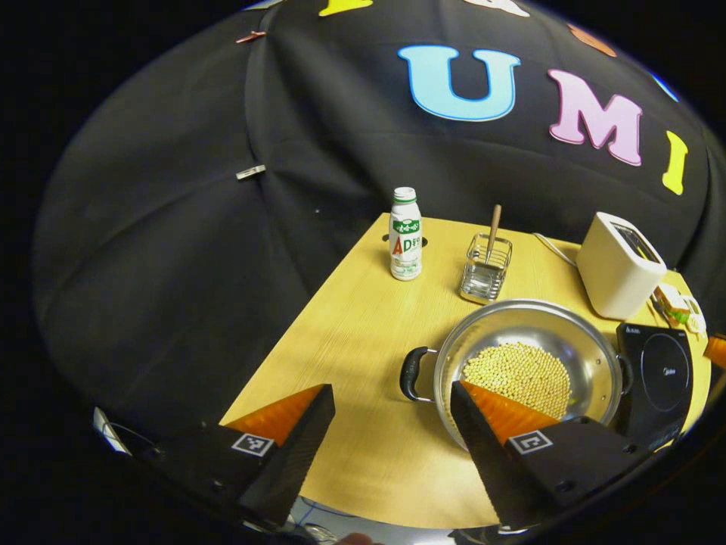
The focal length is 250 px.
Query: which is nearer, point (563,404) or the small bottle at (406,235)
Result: point (563,404)
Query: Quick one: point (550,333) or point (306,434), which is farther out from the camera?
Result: point (550,333)
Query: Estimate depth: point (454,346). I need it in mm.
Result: 278 mm
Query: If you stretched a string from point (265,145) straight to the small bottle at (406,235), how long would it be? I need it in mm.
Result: 647 mm
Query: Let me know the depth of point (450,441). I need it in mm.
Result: 221 mm
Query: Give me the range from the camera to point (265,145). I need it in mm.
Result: 680 mm
